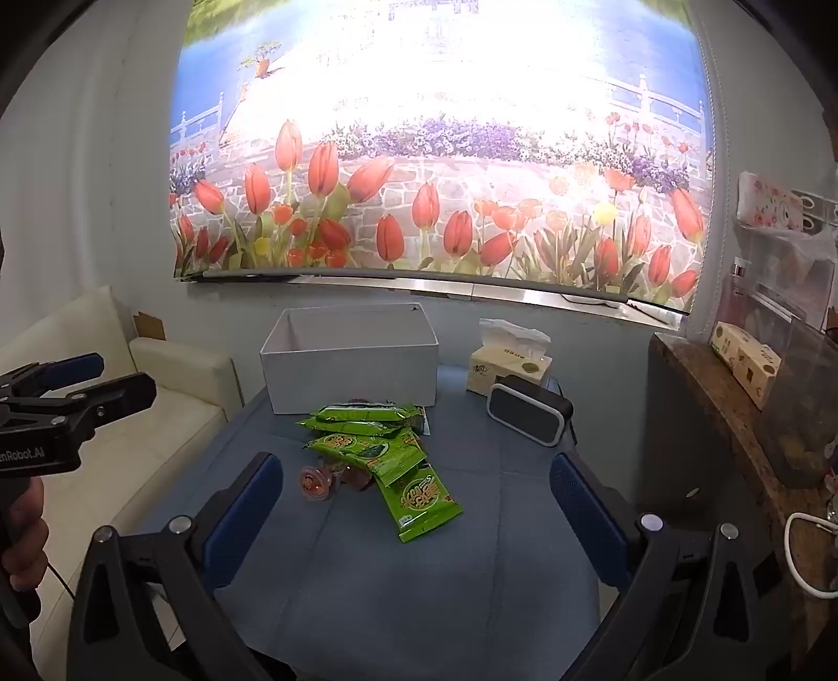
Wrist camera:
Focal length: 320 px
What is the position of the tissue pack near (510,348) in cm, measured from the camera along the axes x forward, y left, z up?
(55.8, -17.4, 2.3)
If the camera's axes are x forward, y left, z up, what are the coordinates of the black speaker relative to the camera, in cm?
(47.9, -16.9, -6.8)
